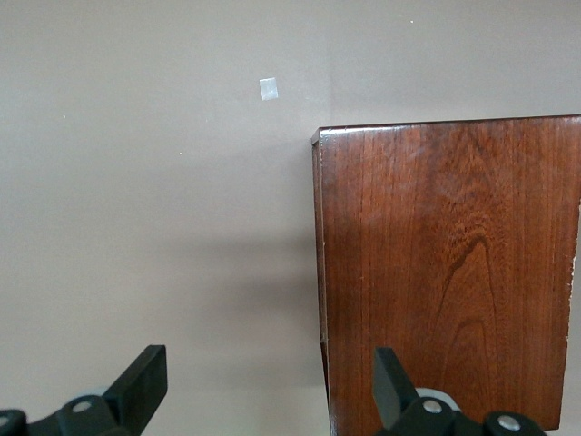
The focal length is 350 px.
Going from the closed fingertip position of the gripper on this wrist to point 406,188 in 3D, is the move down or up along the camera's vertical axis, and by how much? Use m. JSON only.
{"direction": "up", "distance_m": 0.094}

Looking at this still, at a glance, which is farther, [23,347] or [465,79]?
[23,347]

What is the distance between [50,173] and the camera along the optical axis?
54.1 centimetres

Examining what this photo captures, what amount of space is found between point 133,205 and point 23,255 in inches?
8.09

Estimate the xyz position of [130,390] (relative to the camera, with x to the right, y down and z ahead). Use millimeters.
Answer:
(-55, 57, 119)

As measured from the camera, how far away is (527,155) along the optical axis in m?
0.333

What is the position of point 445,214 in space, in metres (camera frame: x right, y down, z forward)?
(0.148, -0.007, 0.342)

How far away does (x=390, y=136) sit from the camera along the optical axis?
0.328 meters

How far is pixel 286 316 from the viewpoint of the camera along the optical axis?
1.916 feet

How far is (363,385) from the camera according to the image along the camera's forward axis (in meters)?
0.376

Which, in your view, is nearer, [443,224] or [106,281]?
[443,224]

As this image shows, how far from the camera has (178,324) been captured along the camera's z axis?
1.928ft

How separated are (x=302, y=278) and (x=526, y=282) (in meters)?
0.311

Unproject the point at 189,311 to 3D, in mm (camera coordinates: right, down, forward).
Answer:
(-173, 148, 583)

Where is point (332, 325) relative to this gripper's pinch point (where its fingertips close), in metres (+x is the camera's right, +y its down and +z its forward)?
(0.051, 0.045, 0.199)

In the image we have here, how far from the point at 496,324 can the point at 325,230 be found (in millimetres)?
207

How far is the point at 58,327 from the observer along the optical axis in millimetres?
589

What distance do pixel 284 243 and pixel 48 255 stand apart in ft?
1.260

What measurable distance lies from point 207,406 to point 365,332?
1.310 ft

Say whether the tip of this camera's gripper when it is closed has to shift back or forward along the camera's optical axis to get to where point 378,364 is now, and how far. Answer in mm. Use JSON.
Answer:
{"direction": "back", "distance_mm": 24}

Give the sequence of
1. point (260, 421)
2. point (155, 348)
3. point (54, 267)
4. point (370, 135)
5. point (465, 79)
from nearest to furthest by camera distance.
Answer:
point (155, 348), point (370, 135), point (465, 79), point (54, 267), point (260, 421)

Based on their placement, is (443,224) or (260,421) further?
(260,421)

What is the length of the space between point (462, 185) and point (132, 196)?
46.5 centimetres

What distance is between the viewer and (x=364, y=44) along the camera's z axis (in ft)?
1.654

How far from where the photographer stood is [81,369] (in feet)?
1.980

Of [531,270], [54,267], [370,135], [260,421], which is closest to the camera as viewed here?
[370,135]

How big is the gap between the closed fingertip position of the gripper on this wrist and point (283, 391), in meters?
0.503
